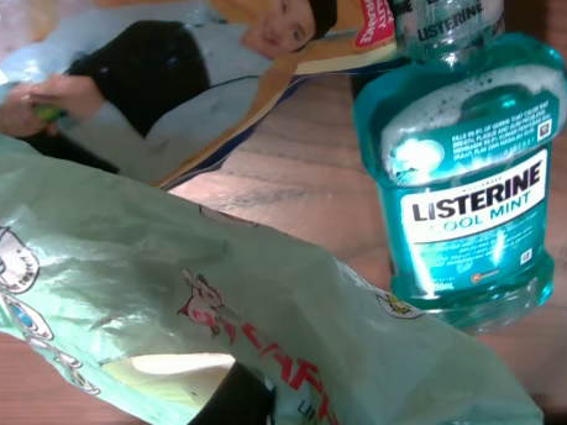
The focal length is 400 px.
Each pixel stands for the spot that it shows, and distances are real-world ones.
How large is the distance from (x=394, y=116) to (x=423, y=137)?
1.1 cm

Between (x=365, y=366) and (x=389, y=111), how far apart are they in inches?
3.30

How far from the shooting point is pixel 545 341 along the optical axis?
266mm

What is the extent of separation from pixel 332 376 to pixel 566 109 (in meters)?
0.123

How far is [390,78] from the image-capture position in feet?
0.417

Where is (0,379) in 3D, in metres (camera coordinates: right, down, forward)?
(-0.156, 0.092, 0.226)

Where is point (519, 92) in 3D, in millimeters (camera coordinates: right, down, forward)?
(73, -37, 119)

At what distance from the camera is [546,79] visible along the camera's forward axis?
4.73 inches

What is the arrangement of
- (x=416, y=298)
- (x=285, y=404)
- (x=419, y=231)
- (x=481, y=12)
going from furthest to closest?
(x=416, y=298)
(x=419, y=231)
(x=481, y=12)
(x=285, y=404)

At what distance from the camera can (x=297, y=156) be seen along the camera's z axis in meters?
0.167

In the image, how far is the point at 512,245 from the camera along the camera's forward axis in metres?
0.157

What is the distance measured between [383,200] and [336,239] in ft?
0.147

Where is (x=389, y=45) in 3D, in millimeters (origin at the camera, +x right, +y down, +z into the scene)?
(32, -51, 121)

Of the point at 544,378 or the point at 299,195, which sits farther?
the point at 544,378

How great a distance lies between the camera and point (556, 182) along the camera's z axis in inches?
7.48

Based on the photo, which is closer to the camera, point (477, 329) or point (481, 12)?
point (481, 12)

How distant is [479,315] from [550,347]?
14.3 centimetres

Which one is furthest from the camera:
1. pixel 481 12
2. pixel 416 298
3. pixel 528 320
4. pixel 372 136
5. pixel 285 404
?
pixel 528 320

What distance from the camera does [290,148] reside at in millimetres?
165

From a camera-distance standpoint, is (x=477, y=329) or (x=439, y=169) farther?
(x=477, y=329)

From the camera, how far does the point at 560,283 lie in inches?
9.14

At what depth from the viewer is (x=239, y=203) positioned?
17.7 centimetres

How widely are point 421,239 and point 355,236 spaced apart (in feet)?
0.149
